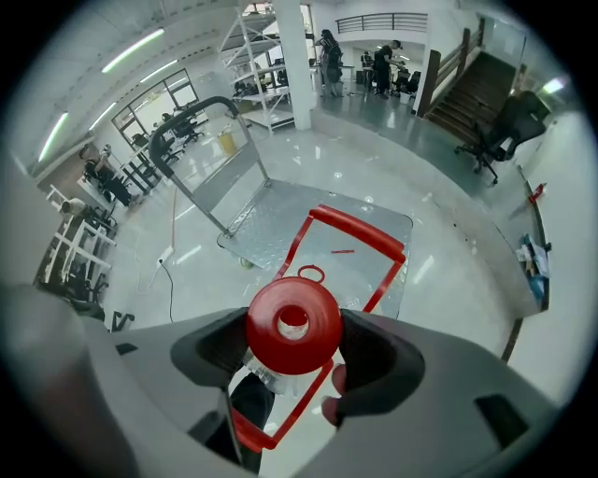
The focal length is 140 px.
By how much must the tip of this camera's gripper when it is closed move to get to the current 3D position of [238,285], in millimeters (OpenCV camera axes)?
(-392, 238, 786)

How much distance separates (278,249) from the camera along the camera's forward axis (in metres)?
0.77

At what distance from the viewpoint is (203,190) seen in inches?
23.00

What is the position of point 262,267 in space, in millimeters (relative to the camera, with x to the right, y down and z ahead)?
(-191, 135, 733)

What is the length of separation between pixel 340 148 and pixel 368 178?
642 millimetres

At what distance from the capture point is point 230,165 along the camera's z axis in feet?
2.19

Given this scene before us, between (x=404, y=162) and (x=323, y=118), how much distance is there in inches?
50.57

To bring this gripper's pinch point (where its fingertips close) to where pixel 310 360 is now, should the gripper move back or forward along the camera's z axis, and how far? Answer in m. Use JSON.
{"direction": "back", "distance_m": 0.030}

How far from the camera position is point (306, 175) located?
4.388 feet

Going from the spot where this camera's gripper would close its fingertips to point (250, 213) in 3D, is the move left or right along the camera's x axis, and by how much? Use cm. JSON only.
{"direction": "left", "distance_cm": 30.9}

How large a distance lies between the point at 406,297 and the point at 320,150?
5.617ft

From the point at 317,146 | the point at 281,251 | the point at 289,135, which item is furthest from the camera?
the point at 289,135

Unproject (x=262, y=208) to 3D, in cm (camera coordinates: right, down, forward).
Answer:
(-24.1, -22.4, 92.0)

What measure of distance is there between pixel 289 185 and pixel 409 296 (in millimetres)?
1097

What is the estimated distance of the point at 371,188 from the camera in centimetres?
114.6

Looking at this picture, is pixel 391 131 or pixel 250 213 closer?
pixel 250 213

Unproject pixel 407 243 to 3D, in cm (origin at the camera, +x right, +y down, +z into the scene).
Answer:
(60.7, 0.6, 66.9)

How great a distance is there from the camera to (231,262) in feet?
3.20

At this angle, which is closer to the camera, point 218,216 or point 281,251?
point 281,251

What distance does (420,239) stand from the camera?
2.819 feet

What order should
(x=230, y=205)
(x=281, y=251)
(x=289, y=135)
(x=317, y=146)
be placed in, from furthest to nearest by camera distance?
(x=289, y=135), (x=317, y=146), (x=230, y=205), (x=281, y=251)

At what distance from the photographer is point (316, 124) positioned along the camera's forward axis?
1.81 metres

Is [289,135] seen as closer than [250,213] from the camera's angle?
No

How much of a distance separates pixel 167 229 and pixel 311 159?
1.82m

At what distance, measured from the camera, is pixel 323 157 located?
1.46 meters

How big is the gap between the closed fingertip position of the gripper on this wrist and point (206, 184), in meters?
0.73

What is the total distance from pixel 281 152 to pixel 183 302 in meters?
1.91
